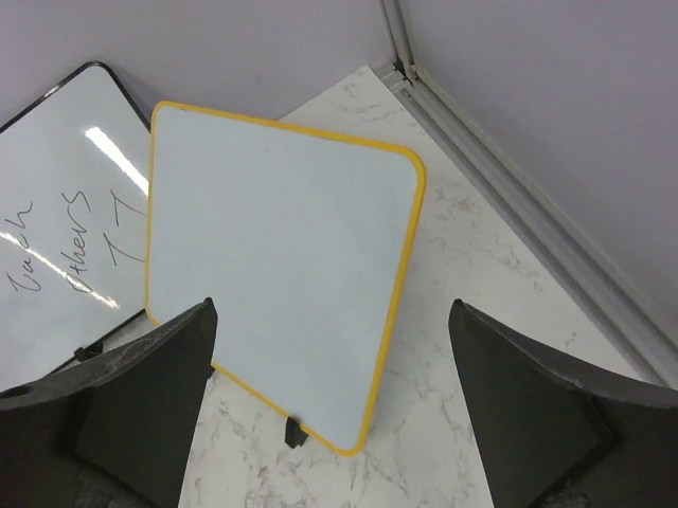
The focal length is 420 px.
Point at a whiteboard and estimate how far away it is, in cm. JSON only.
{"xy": [74, 152], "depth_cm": 52.3}
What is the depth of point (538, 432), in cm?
8.5
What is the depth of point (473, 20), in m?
0.435
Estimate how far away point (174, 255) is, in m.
0.490
